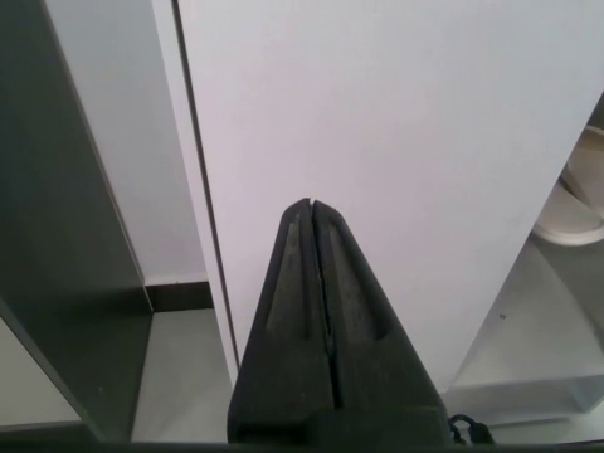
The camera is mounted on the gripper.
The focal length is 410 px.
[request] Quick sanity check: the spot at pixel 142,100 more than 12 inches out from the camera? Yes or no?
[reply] Yes
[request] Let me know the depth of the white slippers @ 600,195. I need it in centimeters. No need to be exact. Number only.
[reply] 39
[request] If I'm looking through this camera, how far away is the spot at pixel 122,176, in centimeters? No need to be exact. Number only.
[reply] 52
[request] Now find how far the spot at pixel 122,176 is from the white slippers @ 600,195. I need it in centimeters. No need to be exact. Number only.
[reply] 53
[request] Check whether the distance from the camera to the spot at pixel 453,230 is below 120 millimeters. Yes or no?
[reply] No
